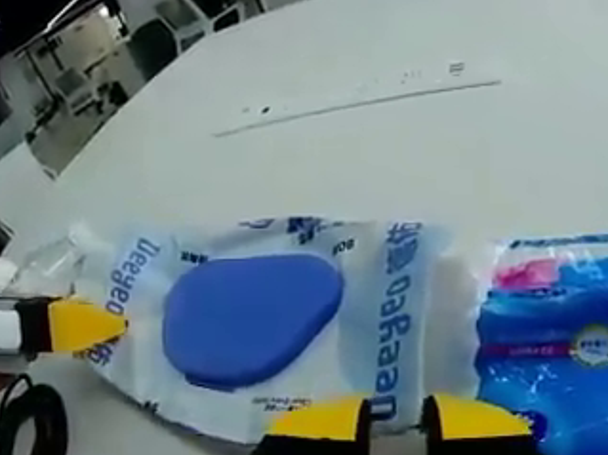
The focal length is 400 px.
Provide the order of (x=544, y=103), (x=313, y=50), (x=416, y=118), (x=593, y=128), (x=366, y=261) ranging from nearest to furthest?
1. (x=366, y=261)
2. (x=593, y=128)
3. (x=544, y=103)
4. (x=416, y=118)
5. (x=313, y=50)

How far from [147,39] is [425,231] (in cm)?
381.0

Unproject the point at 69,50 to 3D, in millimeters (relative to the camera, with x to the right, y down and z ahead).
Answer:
(-3362, -2314, 4457)

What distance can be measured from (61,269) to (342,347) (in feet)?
0.895

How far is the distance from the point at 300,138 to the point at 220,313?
186 mm

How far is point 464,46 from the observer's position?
1.158 feet

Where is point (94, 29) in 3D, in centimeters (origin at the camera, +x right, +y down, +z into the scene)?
(-301.1, -258.7, 447.2)

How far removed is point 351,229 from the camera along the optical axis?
7.75 inches

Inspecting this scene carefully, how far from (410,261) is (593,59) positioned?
0.276 m

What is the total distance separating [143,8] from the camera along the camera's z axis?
3199 mm

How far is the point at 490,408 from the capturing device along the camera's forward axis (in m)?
0.091

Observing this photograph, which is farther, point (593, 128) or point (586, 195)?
point (593, 128)

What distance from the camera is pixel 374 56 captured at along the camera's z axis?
0.415 metres

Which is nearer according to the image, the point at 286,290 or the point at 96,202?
the point at 286,290

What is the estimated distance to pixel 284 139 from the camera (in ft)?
1.149

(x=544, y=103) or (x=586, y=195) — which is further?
(x=544, y=103)

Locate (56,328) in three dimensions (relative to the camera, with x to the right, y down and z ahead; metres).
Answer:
(-0.142, 0.056, 0.190)

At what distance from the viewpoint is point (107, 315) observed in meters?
0.219

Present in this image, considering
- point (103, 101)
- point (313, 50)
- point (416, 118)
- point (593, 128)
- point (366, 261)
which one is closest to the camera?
point (366, 261)

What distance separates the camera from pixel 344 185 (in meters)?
0.267

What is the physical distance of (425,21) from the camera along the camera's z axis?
0.445m

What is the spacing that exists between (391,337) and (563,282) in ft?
0.251

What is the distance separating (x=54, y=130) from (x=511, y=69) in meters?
5.457
